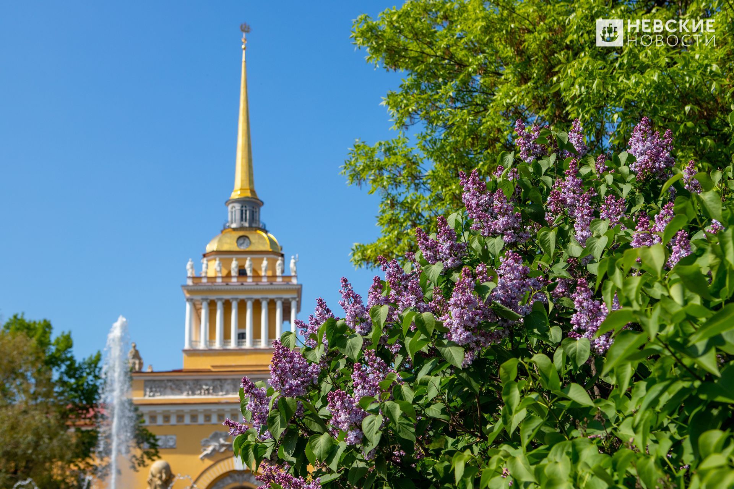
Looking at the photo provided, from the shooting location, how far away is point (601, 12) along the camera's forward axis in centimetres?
965

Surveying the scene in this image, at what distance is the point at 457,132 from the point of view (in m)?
11.2

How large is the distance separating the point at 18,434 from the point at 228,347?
20.6m

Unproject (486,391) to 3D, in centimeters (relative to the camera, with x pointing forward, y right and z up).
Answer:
(350, 59, -72)

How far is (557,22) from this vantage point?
10.7 m

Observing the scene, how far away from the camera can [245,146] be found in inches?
2219

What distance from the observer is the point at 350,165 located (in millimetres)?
13328

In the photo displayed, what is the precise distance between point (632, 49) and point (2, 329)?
29289 millimetres

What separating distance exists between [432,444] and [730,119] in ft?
8.85

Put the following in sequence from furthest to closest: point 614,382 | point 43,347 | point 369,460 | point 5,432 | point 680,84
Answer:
point 43,347 > point 5,432 > point 680,84 > point 369,460 > point 614,382

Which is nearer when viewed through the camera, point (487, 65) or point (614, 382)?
point (614, 382)

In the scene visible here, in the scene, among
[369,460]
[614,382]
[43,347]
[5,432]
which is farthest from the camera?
[43,347]

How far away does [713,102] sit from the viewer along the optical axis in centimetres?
822

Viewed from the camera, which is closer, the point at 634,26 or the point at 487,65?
the point at 634,26

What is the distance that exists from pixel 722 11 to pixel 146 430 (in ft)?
108

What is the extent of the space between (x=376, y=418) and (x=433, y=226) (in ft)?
23.0

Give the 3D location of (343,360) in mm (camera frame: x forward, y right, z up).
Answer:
(3684, -122, -600)

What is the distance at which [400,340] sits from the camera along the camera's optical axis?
3.60 metres

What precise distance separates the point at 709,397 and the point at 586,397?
2.13ft

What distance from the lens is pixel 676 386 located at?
2.02 metres

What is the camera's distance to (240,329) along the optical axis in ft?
155

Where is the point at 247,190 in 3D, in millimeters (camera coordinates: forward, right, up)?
(54656, -9132, 4178)

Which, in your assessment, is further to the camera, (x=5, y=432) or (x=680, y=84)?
(x=5, y=432)
